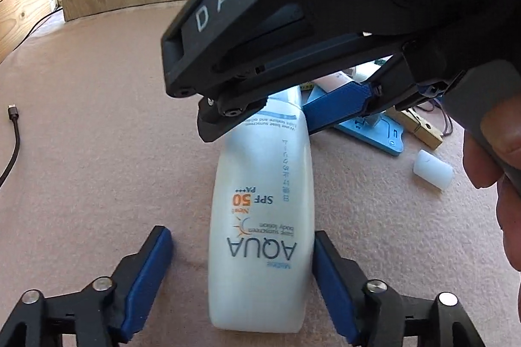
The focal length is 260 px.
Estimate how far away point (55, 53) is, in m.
0.25
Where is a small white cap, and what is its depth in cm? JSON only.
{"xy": [433, 168], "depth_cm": 14.1}
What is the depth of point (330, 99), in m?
0.14
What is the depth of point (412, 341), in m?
0.09
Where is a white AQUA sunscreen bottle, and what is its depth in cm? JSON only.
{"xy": [259, 226], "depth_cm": 10.2}
